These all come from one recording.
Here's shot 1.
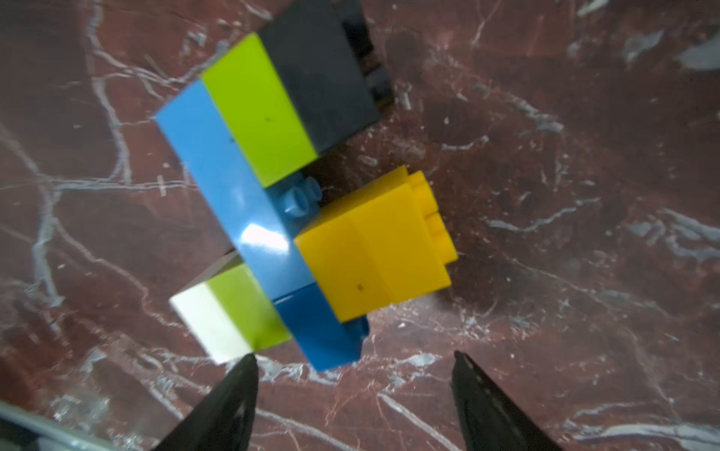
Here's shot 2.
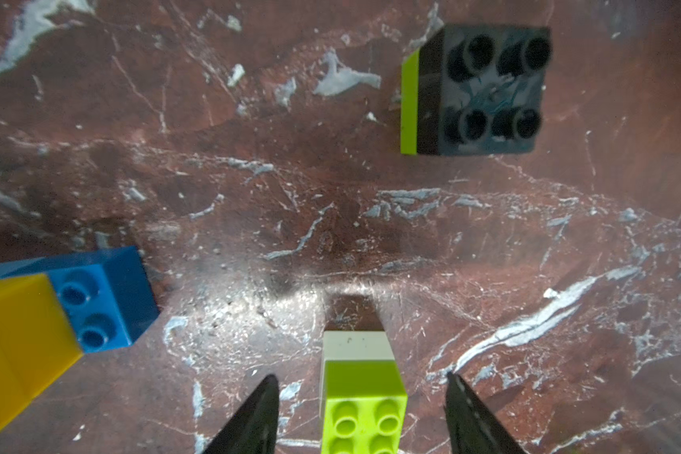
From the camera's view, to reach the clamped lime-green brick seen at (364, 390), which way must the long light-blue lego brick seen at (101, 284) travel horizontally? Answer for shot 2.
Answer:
right
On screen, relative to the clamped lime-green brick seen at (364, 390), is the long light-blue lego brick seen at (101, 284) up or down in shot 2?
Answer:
up
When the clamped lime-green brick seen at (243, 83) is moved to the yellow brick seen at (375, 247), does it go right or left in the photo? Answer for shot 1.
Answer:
right
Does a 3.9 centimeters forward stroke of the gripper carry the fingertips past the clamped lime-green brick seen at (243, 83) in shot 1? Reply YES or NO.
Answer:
YES
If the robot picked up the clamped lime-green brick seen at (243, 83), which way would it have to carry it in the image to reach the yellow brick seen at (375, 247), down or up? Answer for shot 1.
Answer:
down
